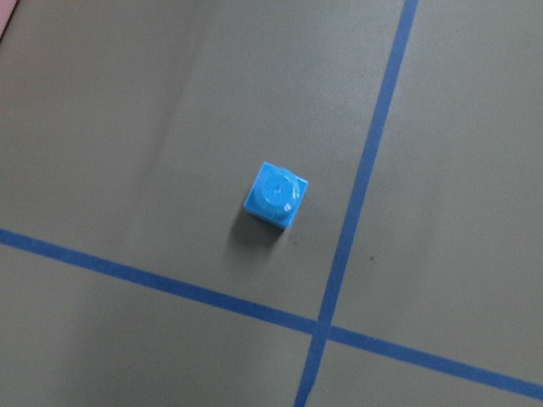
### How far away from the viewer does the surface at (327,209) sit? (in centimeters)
Approximately 28.0 cm.

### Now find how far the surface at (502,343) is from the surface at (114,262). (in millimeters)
Approximately 277 mm.

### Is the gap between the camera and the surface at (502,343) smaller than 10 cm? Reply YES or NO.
NO.

